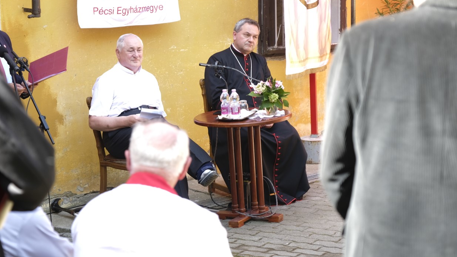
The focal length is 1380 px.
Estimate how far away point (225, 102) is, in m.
9.677
